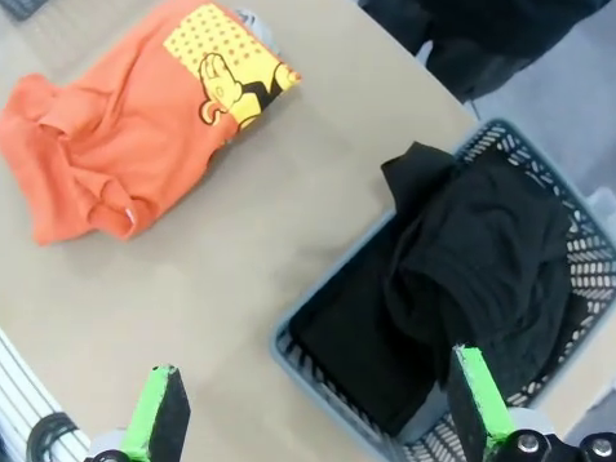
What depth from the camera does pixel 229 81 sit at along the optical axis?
1.498 feet

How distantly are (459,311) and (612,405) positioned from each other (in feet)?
4.985

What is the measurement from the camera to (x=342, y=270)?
0.390 metres

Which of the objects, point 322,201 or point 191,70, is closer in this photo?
point 191,70

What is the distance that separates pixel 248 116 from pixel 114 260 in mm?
220

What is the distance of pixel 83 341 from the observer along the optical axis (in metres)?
0.491

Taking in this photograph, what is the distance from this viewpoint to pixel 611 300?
38.9 centimetres

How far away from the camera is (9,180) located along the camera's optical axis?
51.0 cm

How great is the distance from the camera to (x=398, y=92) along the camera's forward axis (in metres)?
0.532

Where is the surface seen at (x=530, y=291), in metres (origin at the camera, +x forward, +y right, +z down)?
(0.330, 0.169, 0.045)

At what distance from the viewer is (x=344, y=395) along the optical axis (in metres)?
0.428

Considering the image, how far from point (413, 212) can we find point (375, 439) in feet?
0.681

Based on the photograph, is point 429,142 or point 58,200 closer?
point 58,200

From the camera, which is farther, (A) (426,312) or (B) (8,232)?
(B) (8,232)

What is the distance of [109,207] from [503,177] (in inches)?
15.18

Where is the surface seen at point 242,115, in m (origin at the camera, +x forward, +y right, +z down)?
(0.459, -0.066, -0.115)

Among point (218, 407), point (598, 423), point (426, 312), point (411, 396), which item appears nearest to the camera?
point (426, 312)

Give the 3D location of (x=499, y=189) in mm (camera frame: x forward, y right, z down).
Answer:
(372, 160, -36)

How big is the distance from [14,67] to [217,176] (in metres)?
0.342

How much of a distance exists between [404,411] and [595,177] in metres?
1.441

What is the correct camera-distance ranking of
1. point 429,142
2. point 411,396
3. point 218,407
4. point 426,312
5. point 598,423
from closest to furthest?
1. point 426,312
2. point 411,396
3. point 218,407
4. point 429,142
5. point 598,423

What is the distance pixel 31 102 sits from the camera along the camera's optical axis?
0.494 m

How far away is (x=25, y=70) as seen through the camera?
0.527 metres
